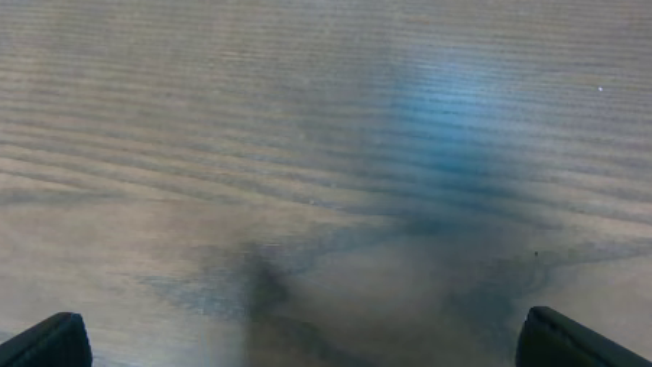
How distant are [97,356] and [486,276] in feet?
0.50

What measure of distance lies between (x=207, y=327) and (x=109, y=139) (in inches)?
4.00

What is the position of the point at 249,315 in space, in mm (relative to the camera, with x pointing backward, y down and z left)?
(-182, 51, 30)

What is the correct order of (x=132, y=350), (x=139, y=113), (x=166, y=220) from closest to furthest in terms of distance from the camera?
(x=132, y=350), (x=166, y=220), (x=139, y=113)

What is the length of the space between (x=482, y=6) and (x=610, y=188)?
0.11 metres

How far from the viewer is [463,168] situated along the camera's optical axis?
20.5 cm

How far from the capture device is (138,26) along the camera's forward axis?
244 millimetres

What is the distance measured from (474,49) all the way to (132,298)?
192mm

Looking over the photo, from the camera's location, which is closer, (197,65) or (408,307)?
(408,307)

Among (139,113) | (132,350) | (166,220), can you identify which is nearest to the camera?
(132,350)

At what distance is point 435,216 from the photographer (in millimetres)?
196

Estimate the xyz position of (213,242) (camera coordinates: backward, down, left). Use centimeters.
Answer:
(-19.4, 2.4, 4.7)

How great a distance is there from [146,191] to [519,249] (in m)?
0.16

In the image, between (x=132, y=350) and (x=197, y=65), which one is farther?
(x=197, y=65)

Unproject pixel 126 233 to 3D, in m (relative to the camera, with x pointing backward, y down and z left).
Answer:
(-0.196, 0.021, 0.086)

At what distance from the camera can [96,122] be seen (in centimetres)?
22.0

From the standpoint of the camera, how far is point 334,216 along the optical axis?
0.20m

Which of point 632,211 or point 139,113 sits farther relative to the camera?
point 139,113

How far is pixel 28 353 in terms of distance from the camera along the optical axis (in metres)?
0.07

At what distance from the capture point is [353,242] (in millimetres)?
193

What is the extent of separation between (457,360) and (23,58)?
10.01 inches

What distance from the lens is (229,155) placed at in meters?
0.21

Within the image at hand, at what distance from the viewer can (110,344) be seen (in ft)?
0.58
